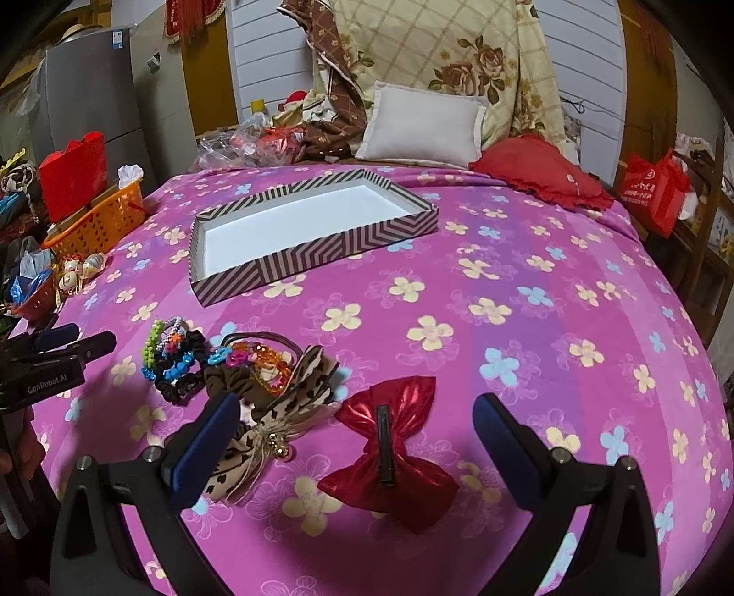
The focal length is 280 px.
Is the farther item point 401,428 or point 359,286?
point 359,286

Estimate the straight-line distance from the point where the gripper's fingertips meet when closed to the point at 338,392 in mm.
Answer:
83

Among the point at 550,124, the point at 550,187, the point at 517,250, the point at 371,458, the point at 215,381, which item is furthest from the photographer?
the point at 550,124

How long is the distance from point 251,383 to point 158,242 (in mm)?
413

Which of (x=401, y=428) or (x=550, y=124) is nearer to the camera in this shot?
(x=401, y=428)

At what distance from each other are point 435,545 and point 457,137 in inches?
38.14

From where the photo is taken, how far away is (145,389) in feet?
0.69

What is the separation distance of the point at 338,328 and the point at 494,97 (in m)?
1.03

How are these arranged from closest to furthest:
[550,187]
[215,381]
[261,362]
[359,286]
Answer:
1. [215,381]
2. [261,362]
3. [359,286]
4. [550,187]

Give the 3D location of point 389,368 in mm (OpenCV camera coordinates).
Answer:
(28, 44, 221)

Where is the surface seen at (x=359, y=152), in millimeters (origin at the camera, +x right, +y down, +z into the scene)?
(17, -542, 836)

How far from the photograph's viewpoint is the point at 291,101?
906 mm

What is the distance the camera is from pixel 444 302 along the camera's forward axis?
10.72 inches

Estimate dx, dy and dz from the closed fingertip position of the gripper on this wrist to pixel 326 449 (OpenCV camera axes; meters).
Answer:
(-0.020, 0.056, 0.046)

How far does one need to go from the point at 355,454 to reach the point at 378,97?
1.11 m

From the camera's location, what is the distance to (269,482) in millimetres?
157

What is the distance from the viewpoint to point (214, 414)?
0.08 metres

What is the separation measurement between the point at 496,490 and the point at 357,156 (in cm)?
95.4

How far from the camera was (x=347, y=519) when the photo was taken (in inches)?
5.45

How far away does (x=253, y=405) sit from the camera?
200mm

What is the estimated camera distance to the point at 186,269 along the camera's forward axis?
1.169 feet

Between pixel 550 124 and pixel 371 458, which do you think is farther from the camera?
pixel 550 124

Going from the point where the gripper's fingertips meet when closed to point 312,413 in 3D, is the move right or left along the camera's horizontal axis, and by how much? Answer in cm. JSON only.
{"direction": "left", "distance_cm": 2.8}

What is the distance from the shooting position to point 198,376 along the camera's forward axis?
207 mm

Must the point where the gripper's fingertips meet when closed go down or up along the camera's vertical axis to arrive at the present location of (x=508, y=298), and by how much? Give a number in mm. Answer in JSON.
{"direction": "up", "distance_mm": 53}

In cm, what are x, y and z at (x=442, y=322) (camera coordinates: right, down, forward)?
(8.3, 0.8, 25.3)

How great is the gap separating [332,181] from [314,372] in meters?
0.41
